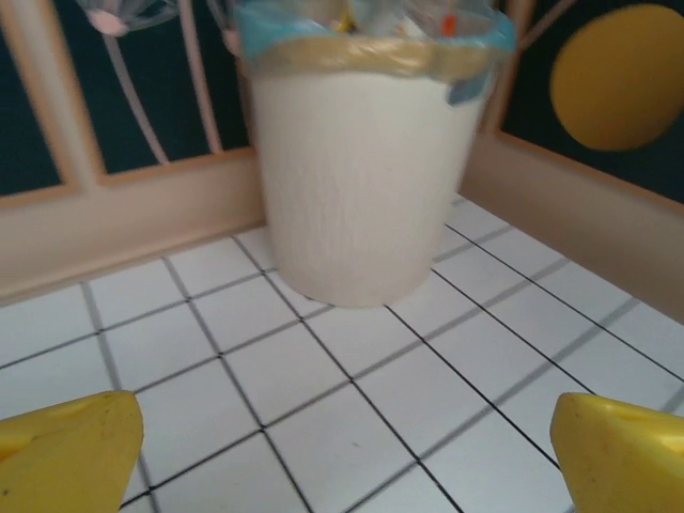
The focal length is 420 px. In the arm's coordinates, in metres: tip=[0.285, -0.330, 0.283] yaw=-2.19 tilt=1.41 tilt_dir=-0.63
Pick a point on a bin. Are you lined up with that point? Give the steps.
Bin: pixel (358, 182)
Where the gripper would land if lowered vertically: below the picture
Gap right in the picture ≈ 0.021 m
Gap up in the picture ≈ 0.316 m
Picture right, in the arm's axes = (cos(yaw), sin(yaw)) = (cos(-2.19), sin(-2.19)) = (-0.580, -0.814)
Picture up, in the arm's axes = (-sin(yaw), cos(yaw)) = (0.814, -0.580)
Move = gap right × picture right + gap up × picture up = 0.021 × (-0.580, -0.814) + 0.316 × (0.814, -0.580) = (0.245, -0.200) m
Goal = tip + move = (0.285, -0.330) + (0.245, -0.200) = (0.530, -0.530) m
Length of the move = √(0.245² + (-0.200)²) = 0.316 m
Lined up (within 0.02 m)? 0.316 ≥ 0.02, so no
